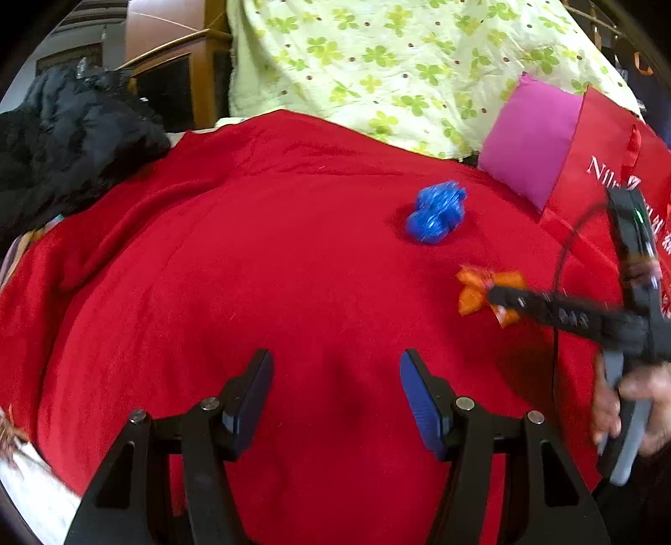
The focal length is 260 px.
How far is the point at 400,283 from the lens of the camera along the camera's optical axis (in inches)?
10.46

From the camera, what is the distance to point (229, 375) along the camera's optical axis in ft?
0.612

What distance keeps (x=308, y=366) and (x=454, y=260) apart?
219 millimetres

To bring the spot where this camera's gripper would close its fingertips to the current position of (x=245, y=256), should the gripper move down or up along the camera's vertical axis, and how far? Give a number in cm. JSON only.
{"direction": "up", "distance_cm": 7.0}

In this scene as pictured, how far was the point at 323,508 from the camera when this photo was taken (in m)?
0.125

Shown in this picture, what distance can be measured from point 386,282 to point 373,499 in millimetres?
204

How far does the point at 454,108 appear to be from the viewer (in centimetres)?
70.3

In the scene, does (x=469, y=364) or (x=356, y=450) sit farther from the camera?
(x=469, y=364)

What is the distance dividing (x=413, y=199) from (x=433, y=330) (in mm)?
263

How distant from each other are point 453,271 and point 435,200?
0.303 feet

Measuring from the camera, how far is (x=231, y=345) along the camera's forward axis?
0.207m

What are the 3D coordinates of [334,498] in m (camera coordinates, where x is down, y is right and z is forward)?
(0.142, 0.000, 0.131)

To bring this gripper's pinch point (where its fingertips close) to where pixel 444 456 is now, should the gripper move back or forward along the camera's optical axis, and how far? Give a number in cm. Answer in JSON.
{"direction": "back", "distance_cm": 6.8}

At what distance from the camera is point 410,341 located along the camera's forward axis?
0.216m

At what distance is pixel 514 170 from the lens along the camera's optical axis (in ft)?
1.599

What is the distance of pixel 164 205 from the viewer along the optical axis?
0.371 meters

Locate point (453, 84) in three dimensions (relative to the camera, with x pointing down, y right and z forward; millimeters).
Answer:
(-751, 438, 650)

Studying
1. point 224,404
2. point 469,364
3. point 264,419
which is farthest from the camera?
point 469,364

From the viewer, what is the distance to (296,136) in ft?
1.707

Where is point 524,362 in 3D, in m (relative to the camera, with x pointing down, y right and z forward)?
(0.073, 0.184, 0.193)

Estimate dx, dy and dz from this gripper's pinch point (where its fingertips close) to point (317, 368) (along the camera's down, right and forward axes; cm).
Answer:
(3.0, -1.4, 6.7)

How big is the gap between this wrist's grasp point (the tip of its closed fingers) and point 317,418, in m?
0.072

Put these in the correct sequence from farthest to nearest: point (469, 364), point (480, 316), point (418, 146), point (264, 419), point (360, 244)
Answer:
point (418, 146) → point (360, 244) → point (480, 316) → point (469, 364) → point (264, 419)

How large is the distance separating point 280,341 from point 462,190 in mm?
297

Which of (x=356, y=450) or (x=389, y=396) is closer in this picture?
(x=356, y=450)

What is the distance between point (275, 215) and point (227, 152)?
0.265 metres

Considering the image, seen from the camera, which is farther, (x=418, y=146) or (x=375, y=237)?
(x=418, y=146)
